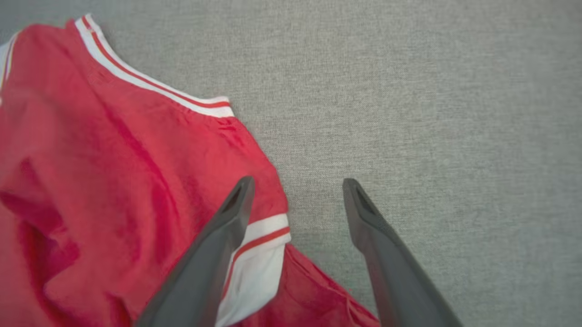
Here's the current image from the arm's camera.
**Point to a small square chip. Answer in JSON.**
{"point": null}

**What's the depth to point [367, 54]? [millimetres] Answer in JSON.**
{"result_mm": 147}

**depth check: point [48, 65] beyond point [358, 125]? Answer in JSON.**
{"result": true}

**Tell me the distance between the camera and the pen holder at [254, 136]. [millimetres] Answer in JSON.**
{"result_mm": null}

